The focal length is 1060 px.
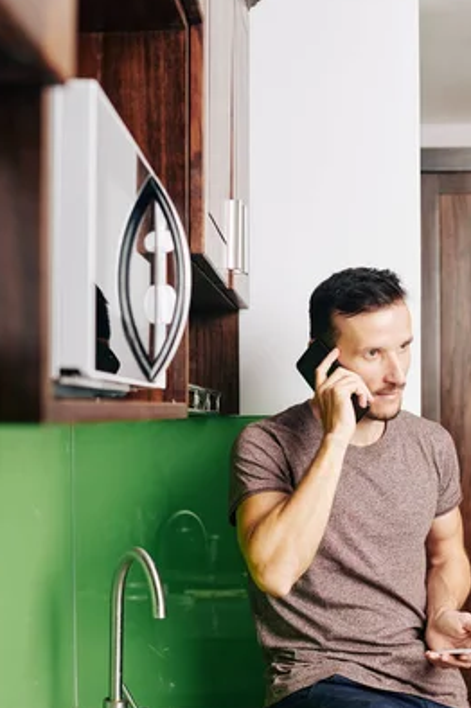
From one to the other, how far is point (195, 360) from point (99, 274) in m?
1.20

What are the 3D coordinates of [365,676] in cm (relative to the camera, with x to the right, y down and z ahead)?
(23, 57, 186)

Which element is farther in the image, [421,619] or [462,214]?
[462,214]

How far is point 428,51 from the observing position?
3317 mm

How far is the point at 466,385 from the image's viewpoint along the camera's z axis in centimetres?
365

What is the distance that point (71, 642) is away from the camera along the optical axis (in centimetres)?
225

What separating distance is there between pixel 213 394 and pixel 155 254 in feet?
2.17

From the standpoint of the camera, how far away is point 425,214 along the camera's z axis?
370 centimetres

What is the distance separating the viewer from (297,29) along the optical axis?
2.36 meters

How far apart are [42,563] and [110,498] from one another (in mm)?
311

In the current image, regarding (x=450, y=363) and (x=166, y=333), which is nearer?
(x=166, y=333)

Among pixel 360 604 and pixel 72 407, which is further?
pixel 360 604

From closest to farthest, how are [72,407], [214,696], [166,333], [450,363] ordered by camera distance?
[72,407] → [166,333] → [214,696] → [450,363]

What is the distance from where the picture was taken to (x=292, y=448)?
6.54 feet

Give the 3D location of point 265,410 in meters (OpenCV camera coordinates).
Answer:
(0.06, 0.12, 2.33)

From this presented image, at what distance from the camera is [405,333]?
200 cm

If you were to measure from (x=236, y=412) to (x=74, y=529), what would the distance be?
1.42 feet

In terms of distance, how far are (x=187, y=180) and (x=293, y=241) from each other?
2.63 ft

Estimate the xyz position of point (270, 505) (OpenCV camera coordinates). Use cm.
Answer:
(6, 27, 185)

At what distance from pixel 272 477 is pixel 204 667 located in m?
0.62

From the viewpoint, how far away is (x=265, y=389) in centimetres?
234

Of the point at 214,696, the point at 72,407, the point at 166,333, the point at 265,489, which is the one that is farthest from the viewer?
the point at 214,696

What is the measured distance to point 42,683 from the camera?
1.98 metres
